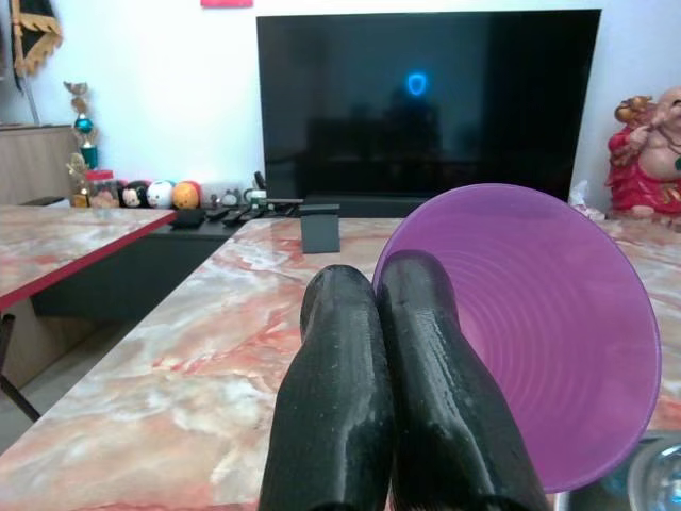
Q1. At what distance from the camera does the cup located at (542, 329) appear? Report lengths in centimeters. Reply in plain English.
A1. The distance from the camera to the cup located at (542, 329) is 13.9 centimeters.

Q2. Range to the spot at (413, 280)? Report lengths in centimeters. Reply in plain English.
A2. The spot at (413, 280) has a depth from the camera of 9.3 centimeters.

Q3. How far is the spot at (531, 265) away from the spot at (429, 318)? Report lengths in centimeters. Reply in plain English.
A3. Going straight from the spot at (531, 265) to the spot at (429, 318) covers 7.4 centimeters.

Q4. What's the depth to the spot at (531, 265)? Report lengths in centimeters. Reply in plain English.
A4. From where the picture was taken, the spot at (531, 265) is about 13.6 centimeters away.

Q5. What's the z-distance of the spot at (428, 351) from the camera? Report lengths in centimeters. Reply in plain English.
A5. The image puts the spot at (428, 351) at a depth of 6.8 centimeters.

